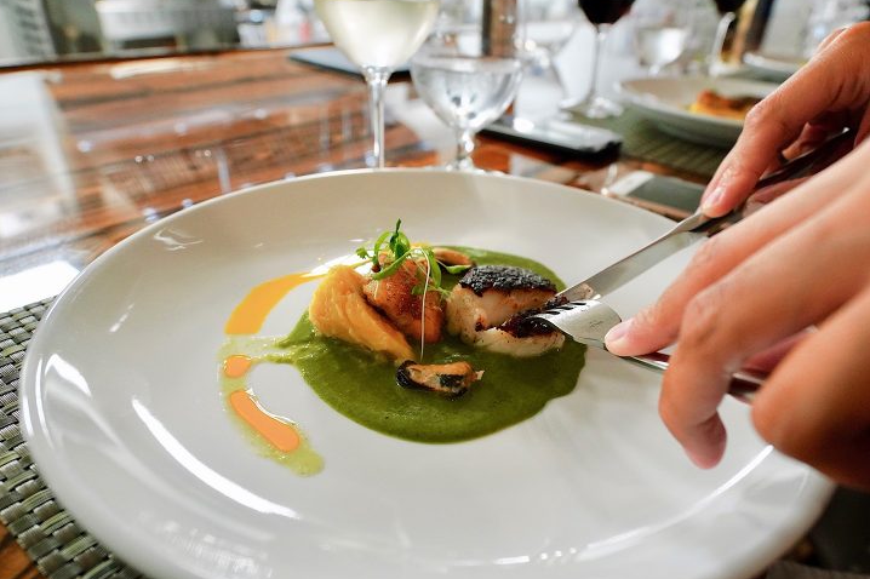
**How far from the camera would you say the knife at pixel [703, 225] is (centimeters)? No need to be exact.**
25 cm.

